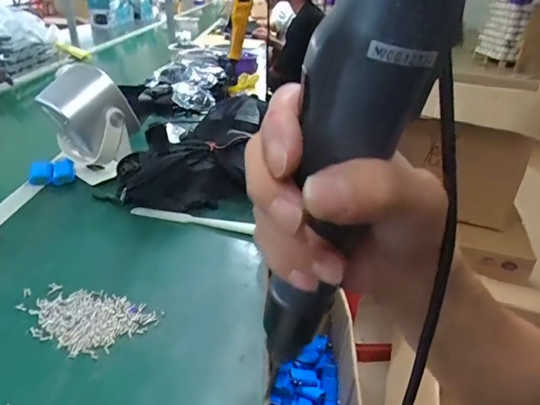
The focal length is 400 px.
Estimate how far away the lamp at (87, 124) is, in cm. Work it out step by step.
Opposite edges: (55, 78), (115, 175)
Actual size ~ 21.2 cm
Apparent size = sqrt((115 - 55)**2 + (175 - 78)**2) = 114 px
Depth = focal length * actual size / apparent size = 400 * 21.2 / 114 = 74.4 cm
